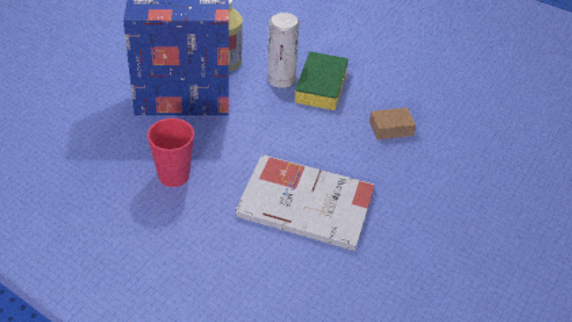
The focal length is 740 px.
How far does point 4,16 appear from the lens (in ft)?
4.752

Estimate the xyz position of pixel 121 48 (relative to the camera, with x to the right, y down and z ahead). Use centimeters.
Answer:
(-31.5, -21.5, 139.4)

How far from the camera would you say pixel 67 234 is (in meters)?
1.082

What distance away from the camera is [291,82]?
1327 millimetres

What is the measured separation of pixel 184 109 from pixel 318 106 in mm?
234

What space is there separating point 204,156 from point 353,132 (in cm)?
25.7

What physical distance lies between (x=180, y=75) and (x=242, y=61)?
0.672 feet

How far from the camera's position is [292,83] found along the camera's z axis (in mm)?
1333

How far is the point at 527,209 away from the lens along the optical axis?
116.4cm

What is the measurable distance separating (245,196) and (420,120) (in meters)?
0.354

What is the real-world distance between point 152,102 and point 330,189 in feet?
1.110

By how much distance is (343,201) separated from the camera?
1.139 metres

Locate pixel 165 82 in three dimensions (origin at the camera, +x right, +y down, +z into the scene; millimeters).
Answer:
(-200, -130, 1214)

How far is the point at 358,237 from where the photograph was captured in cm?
109.4

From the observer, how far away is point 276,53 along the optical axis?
127.5 centimetres

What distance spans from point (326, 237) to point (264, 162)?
0.562 ft

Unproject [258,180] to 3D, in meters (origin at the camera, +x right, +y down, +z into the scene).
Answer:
(-0.042, 0.029, 1.160)

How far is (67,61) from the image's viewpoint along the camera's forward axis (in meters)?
1.358
